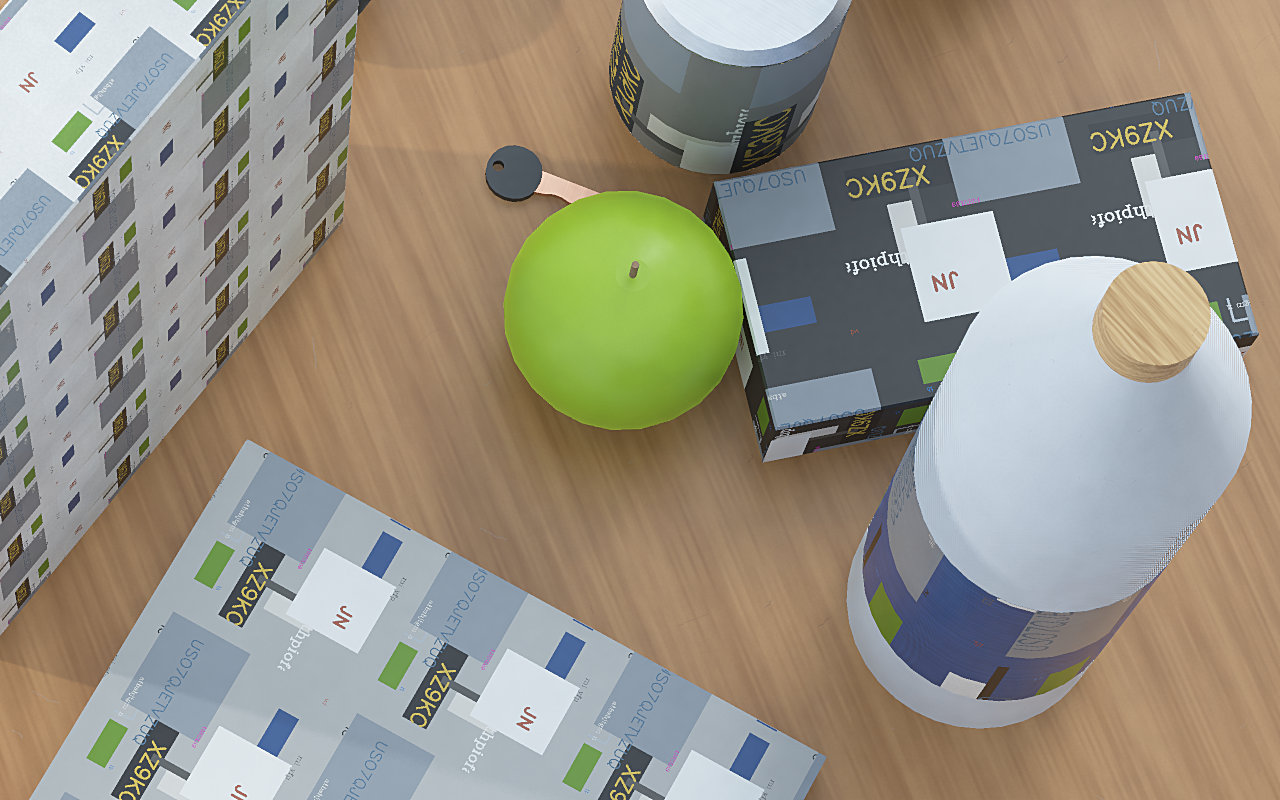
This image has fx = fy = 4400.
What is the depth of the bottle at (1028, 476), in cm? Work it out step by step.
True span ≈ 8.5 cm
Edge pixels: (927, 409), (1164, 567)
Span in the image = √((1164 - 927)² + (567 - 409)²) = 285 px
Distance from the camera = focal length × true span / span in the image = 4400 × 8.5 / 285 = 131.2 cm
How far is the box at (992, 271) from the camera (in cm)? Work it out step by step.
True span ≈ 17.2 cm
Edge pixels: (743, 321), (1227, 225)
Span in the image = √((1227 - 743)² + (321 - 225)²) = 493 px
Distance from the camera = focal length × true span / span in the image = 4400 × 17.2 / 493 = 153.5 cm
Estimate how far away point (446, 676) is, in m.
1.446
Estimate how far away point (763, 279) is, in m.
1.486
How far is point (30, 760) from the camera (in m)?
1.454
